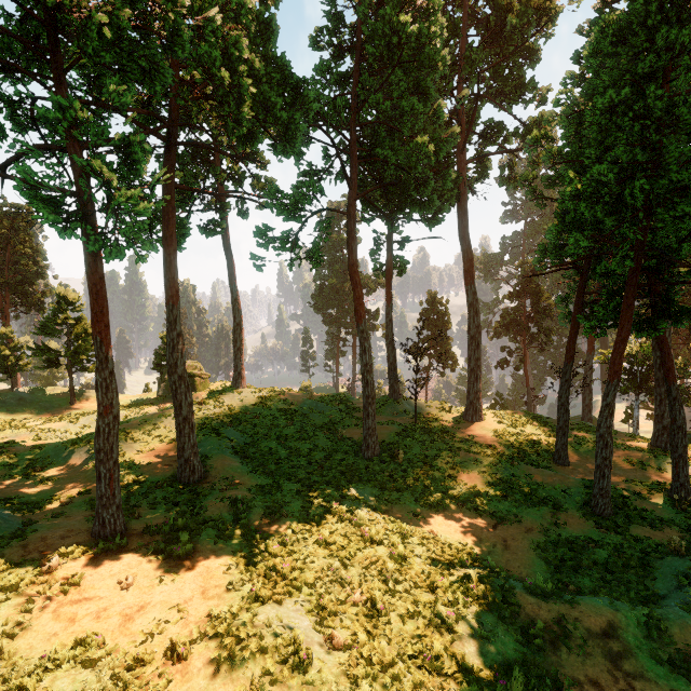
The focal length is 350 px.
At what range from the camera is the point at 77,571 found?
8812mm

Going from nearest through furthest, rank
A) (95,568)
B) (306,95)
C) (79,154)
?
(95,568) < (79,154) < (306,95)

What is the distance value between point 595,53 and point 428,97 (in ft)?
27.2

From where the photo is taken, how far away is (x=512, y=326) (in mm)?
45906

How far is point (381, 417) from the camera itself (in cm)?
2562

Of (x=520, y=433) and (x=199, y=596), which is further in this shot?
(x=520, y=433)

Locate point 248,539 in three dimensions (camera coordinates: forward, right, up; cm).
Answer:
(1085, -304, -609)

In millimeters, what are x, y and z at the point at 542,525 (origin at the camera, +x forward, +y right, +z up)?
(14898, 8497, -7752)

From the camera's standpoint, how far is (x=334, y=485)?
1555 centimetres

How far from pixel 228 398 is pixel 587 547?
824 inches

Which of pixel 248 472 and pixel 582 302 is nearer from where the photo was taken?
pixel 248 472

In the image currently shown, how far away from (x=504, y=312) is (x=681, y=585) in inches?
1781

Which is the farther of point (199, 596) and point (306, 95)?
point (306, 95)

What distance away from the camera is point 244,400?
2408 cm

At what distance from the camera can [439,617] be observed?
26.3 ft

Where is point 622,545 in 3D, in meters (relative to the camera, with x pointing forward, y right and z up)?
(13.45, 10.78, -7.79)

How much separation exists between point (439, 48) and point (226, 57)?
11507mm

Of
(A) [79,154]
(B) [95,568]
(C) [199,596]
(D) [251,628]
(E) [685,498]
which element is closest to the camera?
(D) [251,628]

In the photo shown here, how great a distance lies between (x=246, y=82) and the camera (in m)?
12.1

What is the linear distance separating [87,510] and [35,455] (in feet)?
24.1

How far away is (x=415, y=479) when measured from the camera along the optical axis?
57.0ft

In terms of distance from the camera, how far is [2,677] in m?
5.65

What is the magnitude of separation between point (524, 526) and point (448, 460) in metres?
5.14
